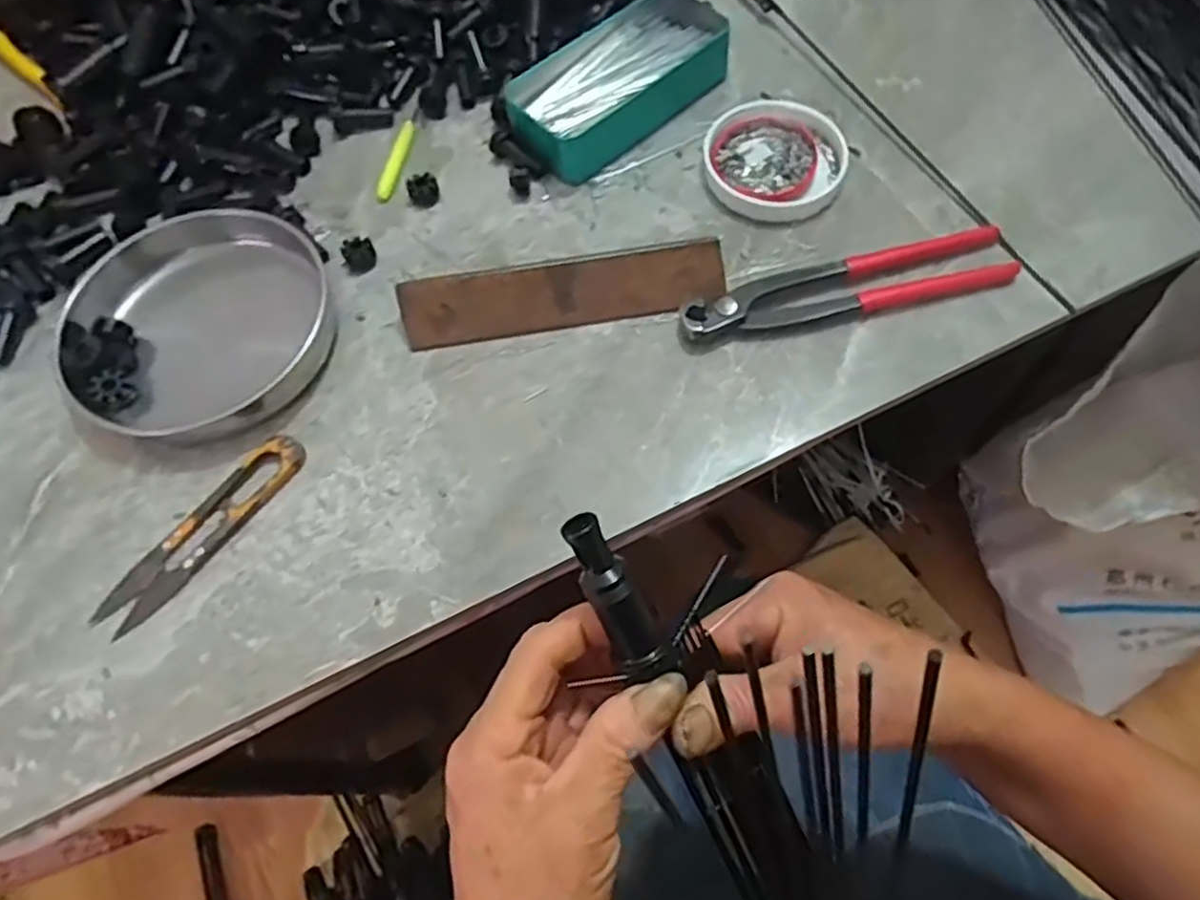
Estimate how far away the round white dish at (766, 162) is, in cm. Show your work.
Edges: (701, 157), (850, 157)
True span parallel to the image plane ≈ 9.4 cm
Span in the image = 850 - 701 = 149 px
Focal length ≈ 730 px
Depth = focal length · true span / span in the image = 730 · 9.4 / 149 = 46.1 cm
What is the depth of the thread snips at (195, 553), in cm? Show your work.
Edges: (97, 624), (290, 437)
True span parallel to the image plane ≈ 13.2 cm
Span in the image = √((290 - 97)² + (624 - 437)²) = 269 px
Depth = focal length · true span / span in the image = 730 · 13.2 / 269 = 35.8 cm
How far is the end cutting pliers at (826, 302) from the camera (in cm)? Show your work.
Edges: (681, 337), (1017, 264)
True span parallel to the image plane ≈ 19.8 cm
Span in the image = √((1017 - 681)² + (337 - 264)²) = 344 px
Depth = focal length · true span / span in the image = 730 · 19.8 / 344 = 42.0 cm
